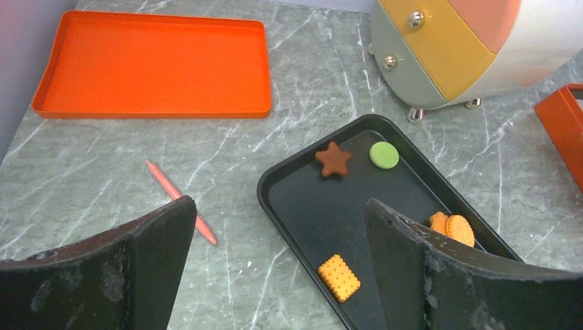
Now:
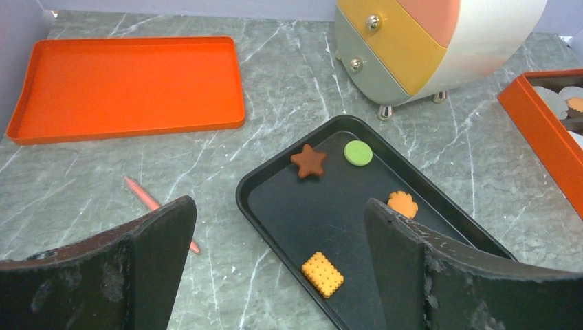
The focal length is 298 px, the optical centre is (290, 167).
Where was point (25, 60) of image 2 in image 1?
[52, 31]
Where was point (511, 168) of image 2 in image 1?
[542, 184]
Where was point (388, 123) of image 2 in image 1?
[417, 126]
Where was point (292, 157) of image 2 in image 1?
[316, 154]
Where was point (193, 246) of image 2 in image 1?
[209, 238]
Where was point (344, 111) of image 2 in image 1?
[373, 110]
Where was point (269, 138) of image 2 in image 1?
[294, 132]
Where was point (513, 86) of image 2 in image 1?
[553, 97]
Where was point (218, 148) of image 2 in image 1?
[241, 138]
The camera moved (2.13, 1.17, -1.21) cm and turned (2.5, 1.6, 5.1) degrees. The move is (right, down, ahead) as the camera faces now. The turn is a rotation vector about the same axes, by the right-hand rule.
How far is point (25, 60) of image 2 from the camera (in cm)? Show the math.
Match in image 1: (52, 31)
Lens distortion: small
With the camera's turn undone = (52, 31) rotated by (-2.5, -1.6, -5.1) degrees = (32, 65)
Disparity in x = 32 - 25 = 7 px, too small to triangulate
Depth by eye: about 48.4 cm
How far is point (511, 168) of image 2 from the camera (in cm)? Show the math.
Match in image 1: (542, 184)
Lens distortion: small
With the camera's turn undone = (542, 184) rotated by (-2.5, -1.6, -5.1) degrees = (530, 175)
Disparity in x = 530 - 511 = 19 px
Pixels from centre = 530 - 290 = 240 px
Depth = (focal length * move right - pixels from centre * move ahead) / disparity = (298 * 2.13 - 240 * (-1.21)) / 19 = (634.74 - (-290.4)) / 19 = 925.14 / 19 = 48.7 cm
